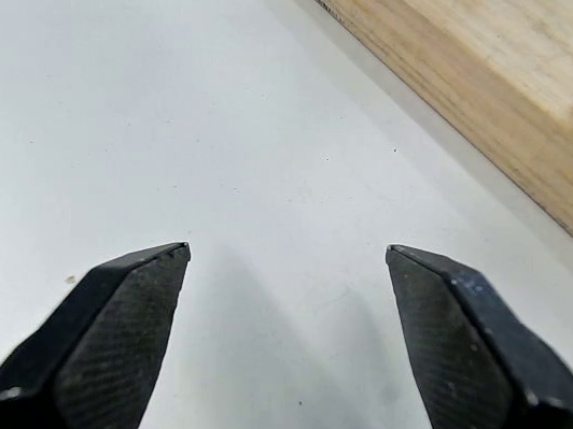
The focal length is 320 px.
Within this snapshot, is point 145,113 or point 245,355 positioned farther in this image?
point 145,113

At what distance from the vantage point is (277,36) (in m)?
0.169

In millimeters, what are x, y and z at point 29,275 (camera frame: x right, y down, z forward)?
(-89, 21, 114)

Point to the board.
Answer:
(489, 58)

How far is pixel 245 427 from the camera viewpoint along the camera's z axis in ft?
0.306

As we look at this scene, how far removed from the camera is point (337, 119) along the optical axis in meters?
0.147

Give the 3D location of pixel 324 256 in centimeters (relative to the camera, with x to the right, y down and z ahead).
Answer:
(1.4, 1.6, 12.0)

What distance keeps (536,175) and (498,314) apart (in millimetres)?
95

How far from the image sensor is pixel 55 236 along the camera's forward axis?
12.1 centimetres

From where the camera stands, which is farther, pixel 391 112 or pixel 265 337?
pixel 391 112

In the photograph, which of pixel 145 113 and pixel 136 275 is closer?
pixel 136 275

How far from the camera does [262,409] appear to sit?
9.6 centimetres

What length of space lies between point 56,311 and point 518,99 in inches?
5.84

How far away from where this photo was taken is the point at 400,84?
157 millimetres

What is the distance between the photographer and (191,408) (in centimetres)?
9.5

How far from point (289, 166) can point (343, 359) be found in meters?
0.078

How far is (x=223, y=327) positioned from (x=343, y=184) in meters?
0.072

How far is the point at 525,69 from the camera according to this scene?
0.393 feet
